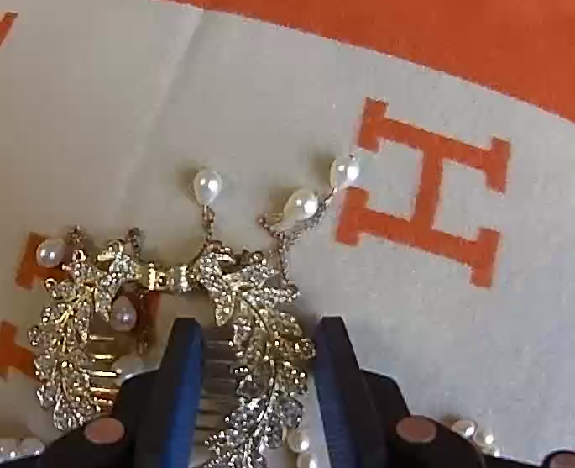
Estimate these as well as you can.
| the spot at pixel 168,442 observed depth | 81 millimeters |
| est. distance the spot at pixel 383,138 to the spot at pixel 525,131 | 47 millimeters |
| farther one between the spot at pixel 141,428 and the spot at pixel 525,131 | The spot at pixel 525,131 |
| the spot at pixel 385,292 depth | 139 millimeters |
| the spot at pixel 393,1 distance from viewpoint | 158 millimeters |
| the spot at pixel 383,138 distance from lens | 148 millimeters |
